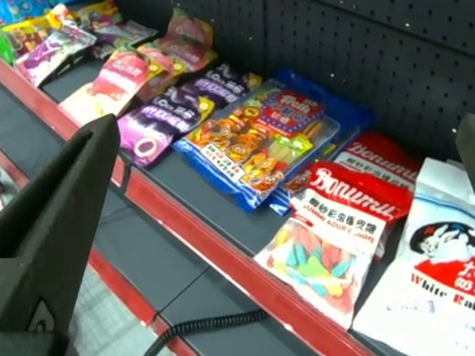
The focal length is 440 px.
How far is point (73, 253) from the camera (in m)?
0.10
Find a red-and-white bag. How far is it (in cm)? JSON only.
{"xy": [341, 219], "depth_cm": 48.9}
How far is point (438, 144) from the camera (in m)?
0.60
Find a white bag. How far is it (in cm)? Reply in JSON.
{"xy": [442, 273], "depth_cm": 44.6}
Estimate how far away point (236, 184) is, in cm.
54.7
